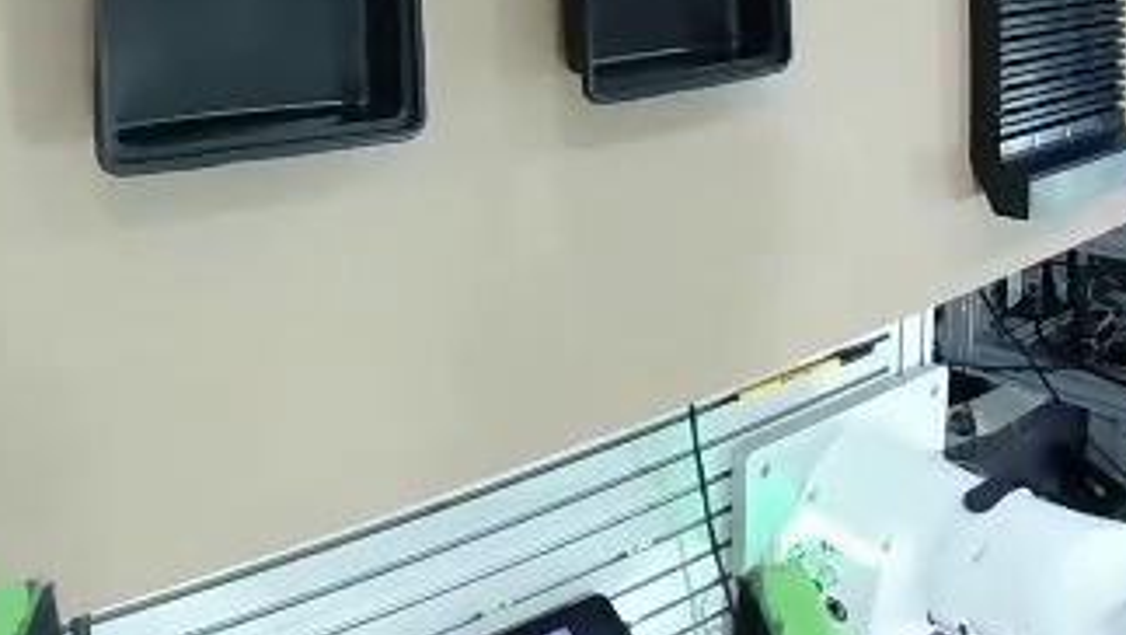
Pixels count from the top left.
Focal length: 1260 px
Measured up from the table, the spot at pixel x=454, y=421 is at 0.0 cm.
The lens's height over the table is 46.7 cm.
